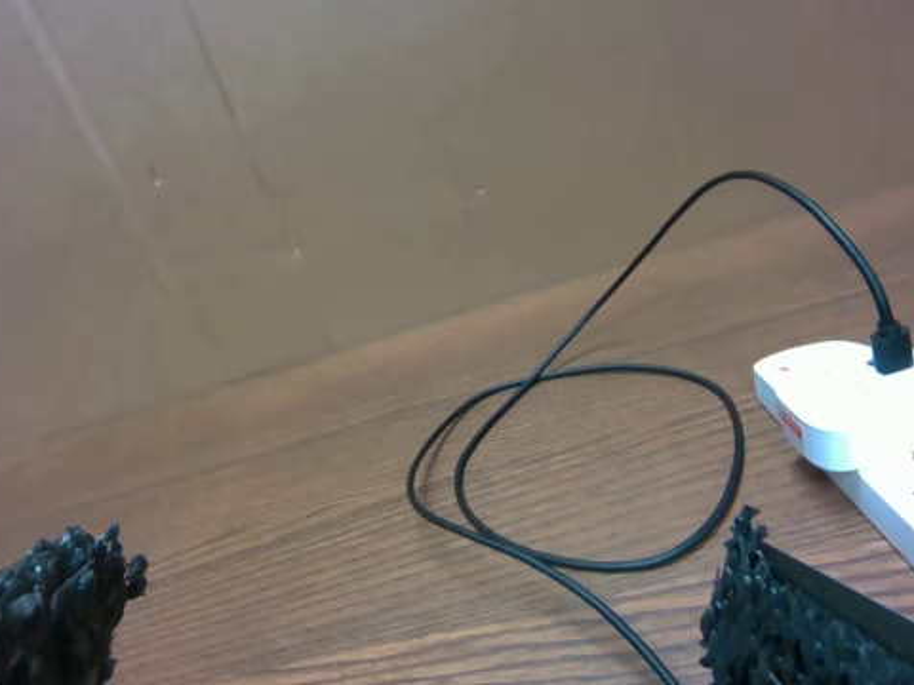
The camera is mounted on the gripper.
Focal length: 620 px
Are my fingertips within 5 inches of the black plug? Format: JSON
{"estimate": false}
